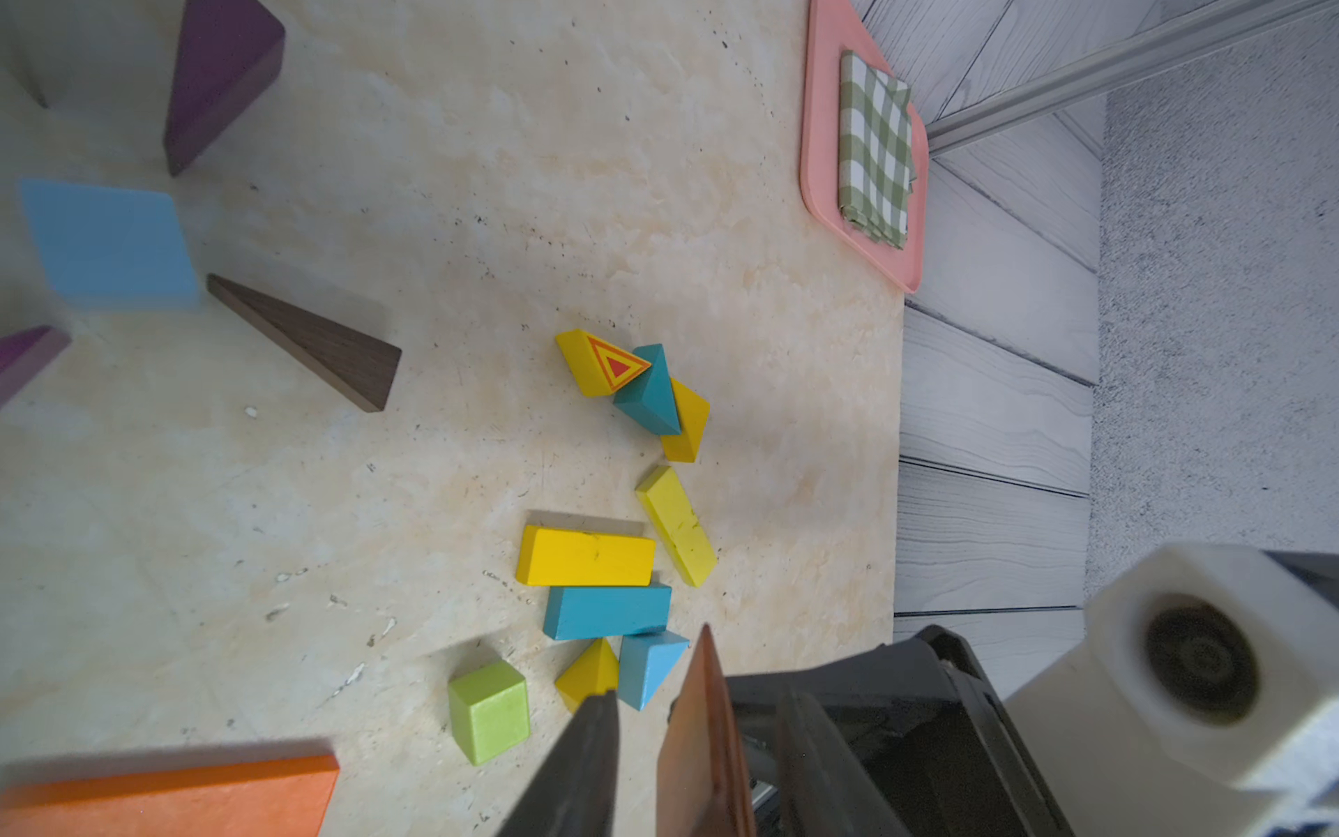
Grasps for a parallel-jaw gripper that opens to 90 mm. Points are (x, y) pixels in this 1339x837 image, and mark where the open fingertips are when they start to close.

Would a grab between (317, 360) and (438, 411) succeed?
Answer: No

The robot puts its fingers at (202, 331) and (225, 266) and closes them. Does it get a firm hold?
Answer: Yes

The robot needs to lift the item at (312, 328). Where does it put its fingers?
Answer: [[281, 395], [320, 297]]

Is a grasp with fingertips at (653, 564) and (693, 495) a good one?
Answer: Yes

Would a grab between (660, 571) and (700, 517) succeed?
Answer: Yes

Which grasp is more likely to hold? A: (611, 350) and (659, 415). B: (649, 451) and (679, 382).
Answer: B

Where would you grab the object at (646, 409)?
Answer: [[614, 426], [651, 340]]

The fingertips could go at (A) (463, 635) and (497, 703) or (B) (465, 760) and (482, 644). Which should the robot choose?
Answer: B

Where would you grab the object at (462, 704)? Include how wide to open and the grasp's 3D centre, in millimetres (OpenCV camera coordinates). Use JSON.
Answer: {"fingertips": [[427, 725], [528, 679]], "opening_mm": 53, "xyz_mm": [-108, 127, 247]}

